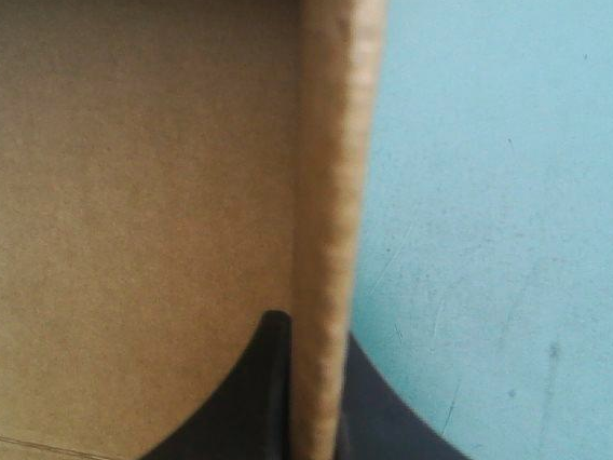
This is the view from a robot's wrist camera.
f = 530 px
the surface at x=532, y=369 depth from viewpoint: 34 centimeters
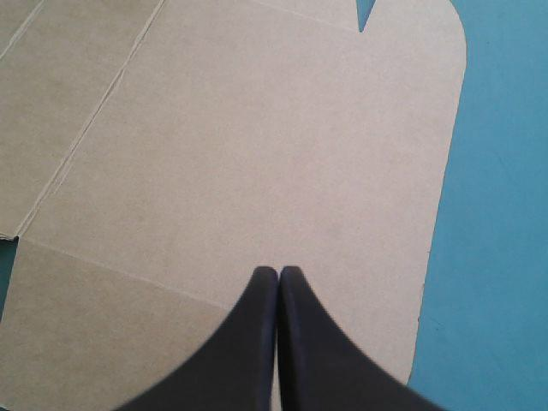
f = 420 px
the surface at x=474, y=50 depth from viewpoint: 40 centimeters
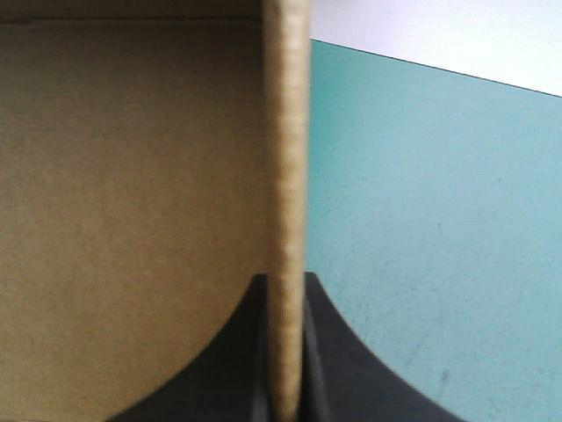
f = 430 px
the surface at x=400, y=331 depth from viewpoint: 41 centimeters
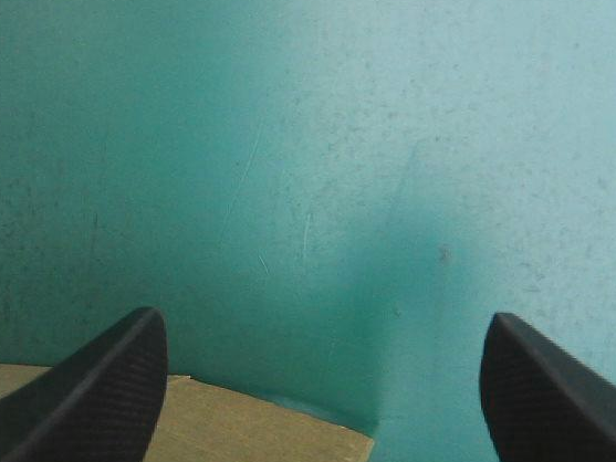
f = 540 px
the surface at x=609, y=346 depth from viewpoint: 26 centimeters
